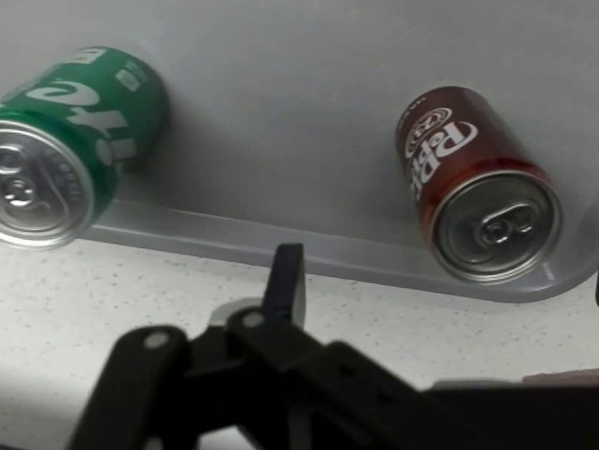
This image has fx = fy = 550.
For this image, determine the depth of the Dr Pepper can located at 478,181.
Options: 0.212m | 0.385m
0.212m

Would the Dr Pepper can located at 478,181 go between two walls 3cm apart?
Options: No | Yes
No

